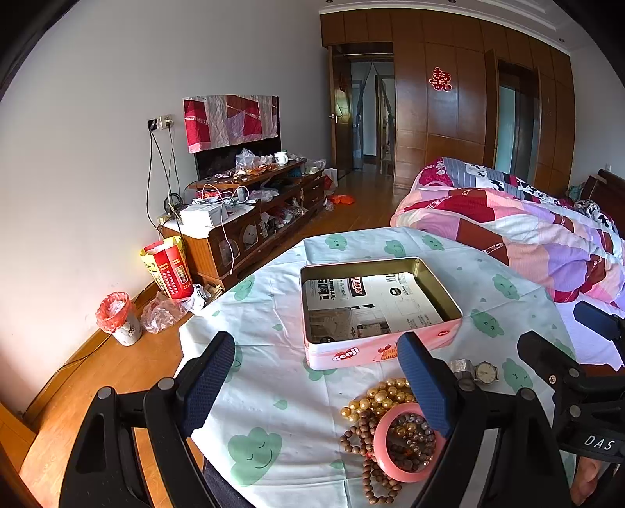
Q: How far back from the lens is the table at <274, 297>, in meters? Round it.
A: 0.4
Q: Which is farther from the spot the photo was taken from, the point at <381, 156> or the point at <246, 90>?
A: point at <381, 156>
Q: Report the depth value at the point at <362, 160>. Report lengths in meters. Round it.
A: 4.3
Q: Please estimate how far the point at <259, 237> lies from the table at <274, 297>. Report lengths in meters. Round it.
A: 1.2
Q: Which is closer: the point at <481, 313>, the point at <389, 427>?
A: point at <389, 427>
